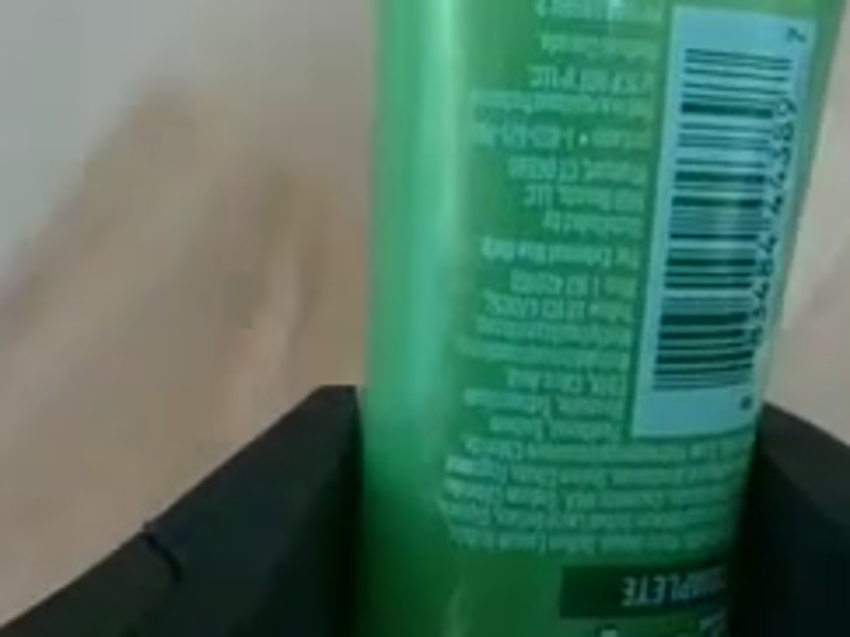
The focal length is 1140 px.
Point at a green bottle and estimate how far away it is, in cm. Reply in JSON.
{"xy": [578, 302], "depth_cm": 8.2}
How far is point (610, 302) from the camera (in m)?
0.082
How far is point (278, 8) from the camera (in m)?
0.144
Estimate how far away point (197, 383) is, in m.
0.142
